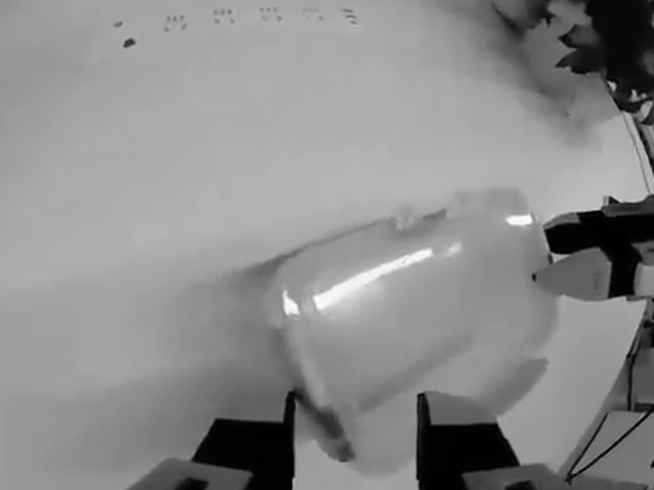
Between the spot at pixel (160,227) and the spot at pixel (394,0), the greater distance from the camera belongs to the spot at pixel (394,0).
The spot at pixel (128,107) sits seven inches from the camera.
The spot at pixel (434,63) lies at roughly eleven inches from the camera.
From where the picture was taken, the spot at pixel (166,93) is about seven inches away.
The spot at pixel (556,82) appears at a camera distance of fourteen inches.
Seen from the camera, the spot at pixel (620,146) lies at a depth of twenty-two inches.
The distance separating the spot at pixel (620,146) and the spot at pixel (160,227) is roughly forty-one inches.
